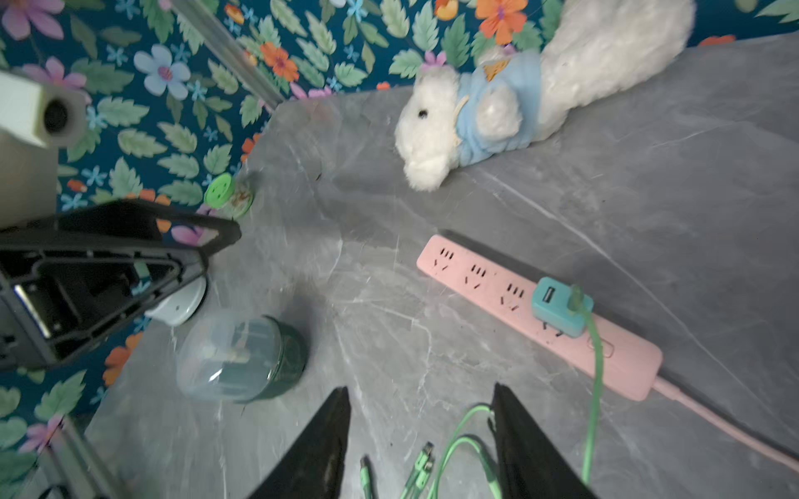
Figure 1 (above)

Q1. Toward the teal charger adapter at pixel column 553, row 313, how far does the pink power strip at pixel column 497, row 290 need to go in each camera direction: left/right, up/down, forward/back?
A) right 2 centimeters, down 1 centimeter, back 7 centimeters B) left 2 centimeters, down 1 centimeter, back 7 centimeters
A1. A

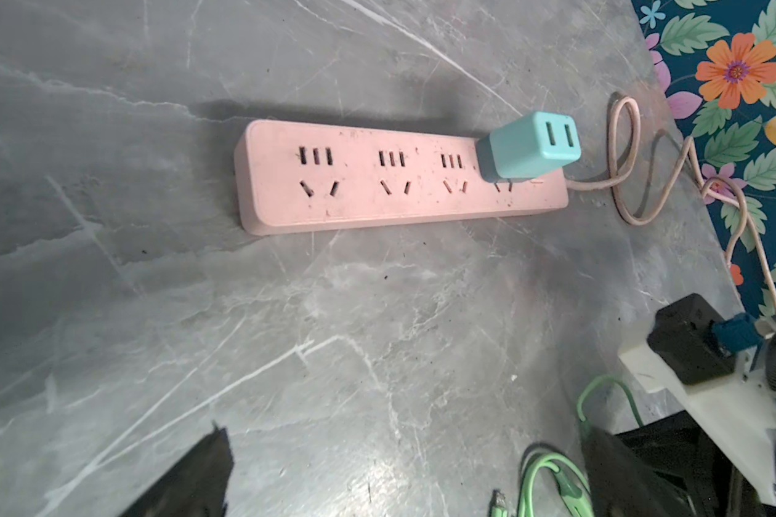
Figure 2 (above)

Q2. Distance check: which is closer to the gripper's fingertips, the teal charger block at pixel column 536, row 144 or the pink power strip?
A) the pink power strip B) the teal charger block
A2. A

